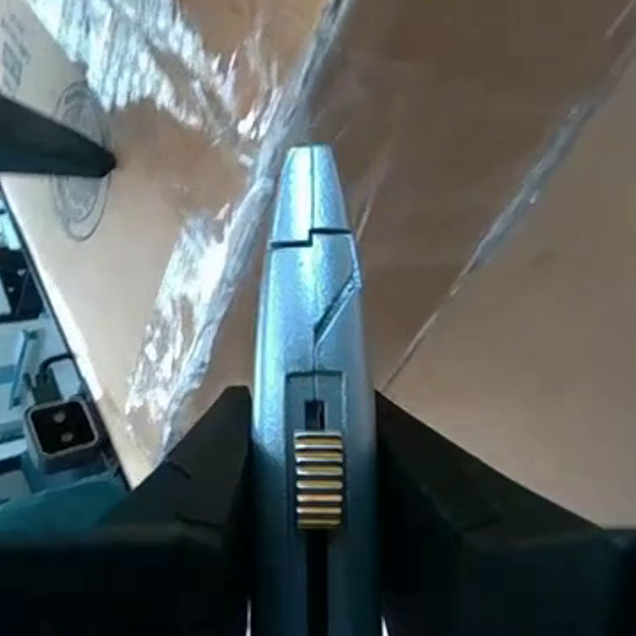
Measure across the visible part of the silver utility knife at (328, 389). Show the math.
Real size ~ 1.6 cm
Edges: (251, 389), (370, 389)
Size in pixels = 370 - 251 = 119 px
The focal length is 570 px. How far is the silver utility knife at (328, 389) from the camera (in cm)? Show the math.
Depth = focal length * real size / size in pixels = 570 * 1.6 / 119 = 7.7 cm
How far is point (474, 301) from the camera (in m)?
0.172
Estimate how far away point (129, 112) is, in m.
0.167
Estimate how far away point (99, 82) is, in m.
0.179
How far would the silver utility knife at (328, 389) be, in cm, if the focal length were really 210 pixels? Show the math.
Depth = focal length * real size / size in pixels = 210 * 1.6 / 119 = 2.8 cm
